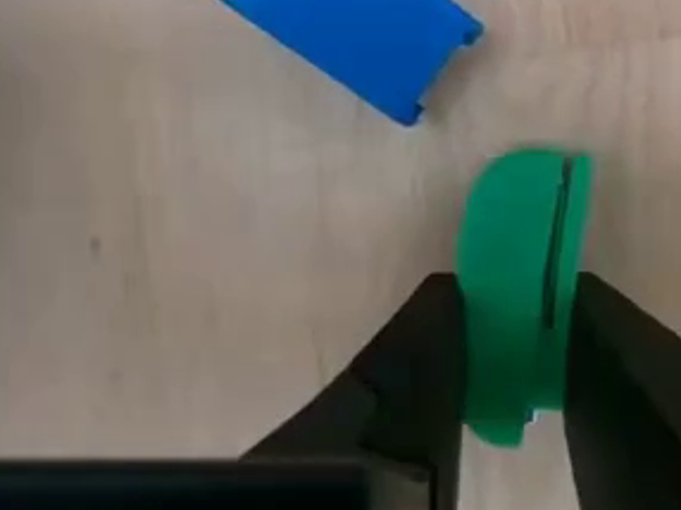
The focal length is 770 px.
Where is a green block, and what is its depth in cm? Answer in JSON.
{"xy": [515, 291], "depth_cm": 9.7}
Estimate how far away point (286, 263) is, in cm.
12.3
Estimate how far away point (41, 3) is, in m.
0.13
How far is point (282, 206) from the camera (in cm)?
12.2
